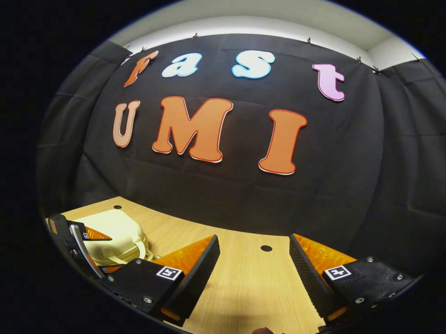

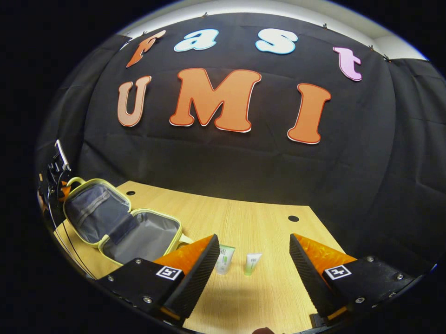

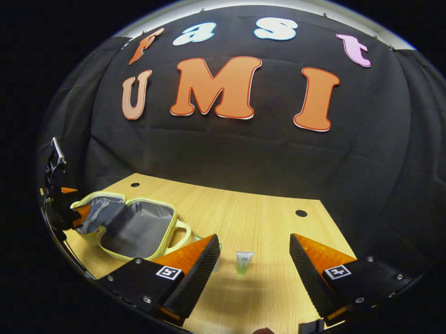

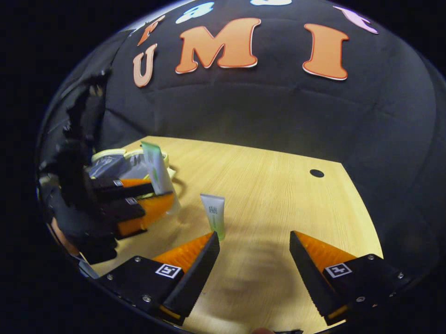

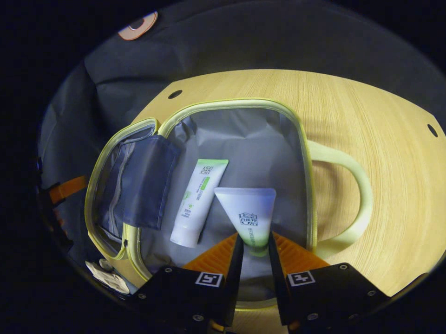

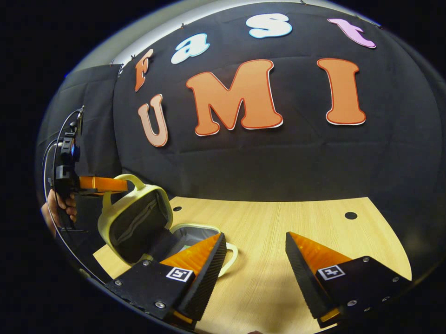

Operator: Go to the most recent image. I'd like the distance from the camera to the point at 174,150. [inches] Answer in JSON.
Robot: {"answer_in": 28.7}
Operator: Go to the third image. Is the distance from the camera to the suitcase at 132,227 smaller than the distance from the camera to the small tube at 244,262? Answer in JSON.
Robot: {"answer": false}
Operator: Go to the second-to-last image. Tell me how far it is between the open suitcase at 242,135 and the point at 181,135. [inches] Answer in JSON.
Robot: {"answer_in": 4.1}
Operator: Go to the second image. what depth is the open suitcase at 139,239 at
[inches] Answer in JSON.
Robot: {"answer_in": 14.9}
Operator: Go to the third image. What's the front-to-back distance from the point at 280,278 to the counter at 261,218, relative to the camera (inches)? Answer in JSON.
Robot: {"answer_in": 10.1}
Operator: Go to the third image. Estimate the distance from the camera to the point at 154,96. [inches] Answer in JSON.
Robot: {"answer_in": 22.9}
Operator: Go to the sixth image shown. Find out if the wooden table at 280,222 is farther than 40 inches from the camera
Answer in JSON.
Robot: {"answer": false}
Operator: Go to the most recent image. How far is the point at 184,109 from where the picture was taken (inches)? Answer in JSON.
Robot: {"answer_in": 23.7}
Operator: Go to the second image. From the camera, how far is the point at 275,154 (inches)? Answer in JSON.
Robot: {"answer_in": 23.1}
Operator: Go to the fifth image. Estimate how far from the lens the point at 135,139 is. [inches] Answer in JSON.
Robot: {"answer_in": 11.0}
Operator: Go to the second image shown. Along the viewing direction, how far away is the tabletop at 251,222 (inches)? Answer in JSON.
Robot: {"answer_in": 21.7}
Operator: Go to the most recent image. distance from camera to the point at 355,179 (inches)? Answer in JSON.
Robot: {"answer_in": 16.2}
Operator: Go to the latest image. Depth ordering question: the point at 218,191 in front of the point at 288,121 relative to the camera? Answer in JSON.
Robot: {"answer": false}
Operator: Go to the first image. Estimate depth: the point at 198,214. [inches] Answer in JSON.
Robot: {"answer_in": 27.3}
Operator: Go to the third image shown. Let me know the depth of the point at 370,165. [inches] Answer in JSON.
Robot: {"answer_in": 16.9}
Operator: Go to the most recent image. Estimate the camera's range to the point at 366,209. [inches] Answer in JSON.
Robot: {"answer_in": 14.0}
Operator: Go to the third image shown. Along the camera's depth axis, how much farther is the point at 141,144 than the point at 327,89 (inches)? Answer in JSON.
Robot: {"answer_in": 13.0}
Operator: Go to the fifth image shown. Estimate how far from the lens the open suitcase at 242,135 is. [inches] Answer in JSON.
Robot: {"answer_in": 9.1}
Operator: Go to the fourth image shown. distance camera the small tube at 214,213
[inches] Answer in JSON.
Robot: {"answer_in": 8.6}
